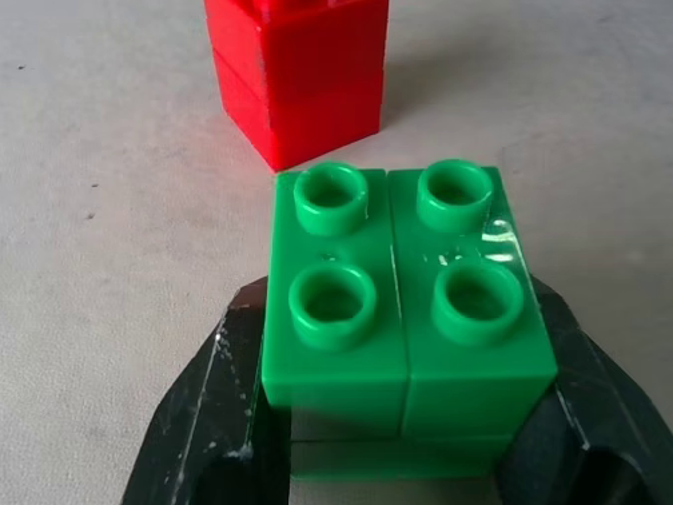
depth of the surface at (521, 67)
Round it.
Approximately 0.16 m
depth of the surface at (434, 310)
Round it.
Approximately 0.06 m
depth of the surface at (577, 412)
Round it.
Approximately 0.06 m
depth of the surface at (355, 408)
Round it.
Approximately 0.07 m
